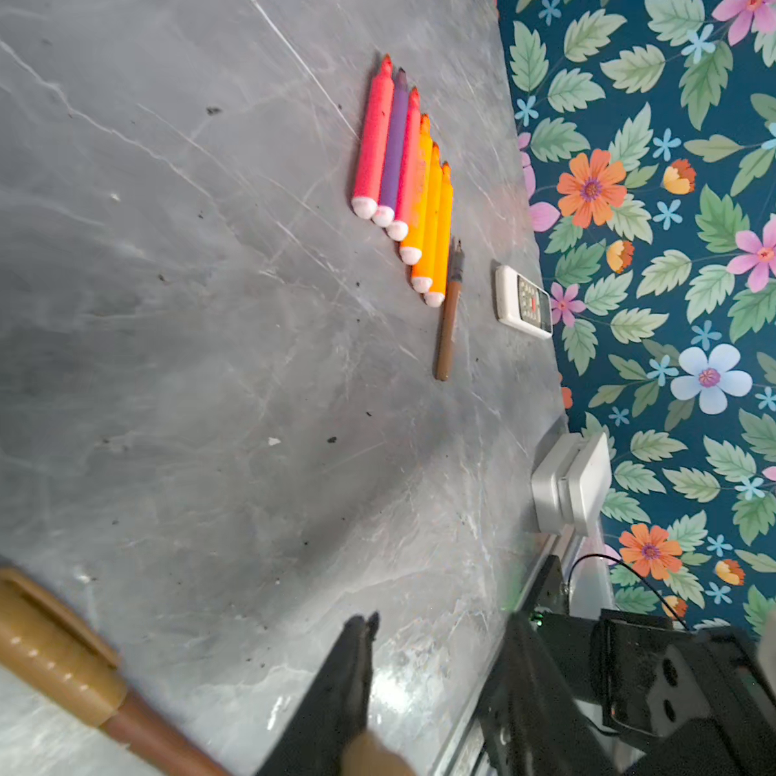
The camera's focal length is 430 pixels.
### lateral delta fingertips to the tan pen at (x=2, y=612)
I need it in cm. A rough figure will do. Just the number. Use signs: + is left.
12

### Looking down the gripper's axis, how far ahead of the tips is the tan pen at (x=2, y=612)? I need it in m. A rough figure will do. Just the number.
0.02

